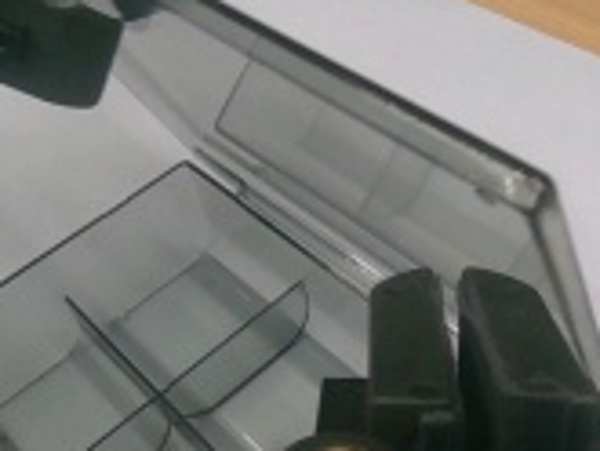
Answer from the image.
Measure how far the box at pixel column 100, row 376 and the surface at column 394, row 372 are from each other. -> 0.223m.
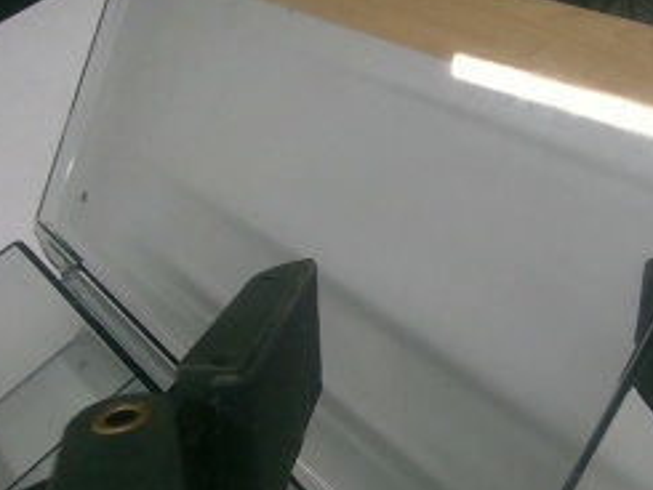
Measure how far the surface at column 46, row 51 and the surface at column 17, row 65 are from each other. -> 0.019m.
